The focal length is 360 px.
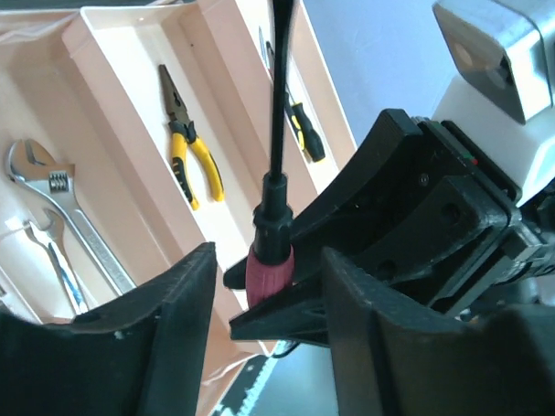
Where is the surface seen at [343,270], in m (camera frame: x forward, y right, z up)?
(0.113, 0.021, -0.020)

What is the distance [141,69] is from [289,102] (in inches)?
6.91

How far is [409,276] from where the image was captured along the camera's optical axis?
0.455 feet

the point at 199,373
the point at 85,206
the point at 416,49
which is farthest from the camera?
the point at 416,49

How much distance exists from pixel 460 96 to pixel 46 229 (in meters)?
0.404

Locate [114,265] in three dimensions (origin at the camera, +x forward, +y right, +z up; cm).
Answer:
(43.3, -19.8, -7.0)

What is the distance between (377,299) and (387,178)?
86 millimetres

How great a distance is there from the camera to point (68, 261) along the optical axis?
39.4 cm

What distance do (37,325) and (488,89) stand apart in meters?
0.154

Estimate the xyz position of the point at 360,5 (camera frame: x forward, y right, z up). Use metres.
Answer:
(0.644, 0.150, 0.364)

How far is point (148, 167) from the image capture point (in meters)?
0.340

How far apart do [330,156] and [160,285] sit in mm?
478

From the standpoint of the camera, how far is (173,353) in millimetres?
84

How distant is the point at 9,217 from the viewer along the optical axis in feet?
1.172

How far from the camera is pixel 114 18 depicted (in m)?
0.332

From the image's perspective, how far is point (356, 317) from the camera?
89mm

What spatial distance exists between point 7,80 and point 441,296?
458mm

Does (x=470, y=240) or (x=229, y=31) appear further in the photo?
(x=229, y=31)

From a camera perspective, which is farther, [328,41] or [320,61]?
[328,41]

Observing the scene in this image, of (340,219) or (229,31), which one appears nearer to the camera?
(340,219)

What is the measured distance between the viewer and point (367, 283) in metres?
0.101

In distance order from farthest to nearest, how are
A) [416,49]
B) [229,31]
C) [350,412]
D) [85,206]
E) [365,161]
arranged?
[416,49] > [85,206] > [229,31] > [365,161] > [350,412]

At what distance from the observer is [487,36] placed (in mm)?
109
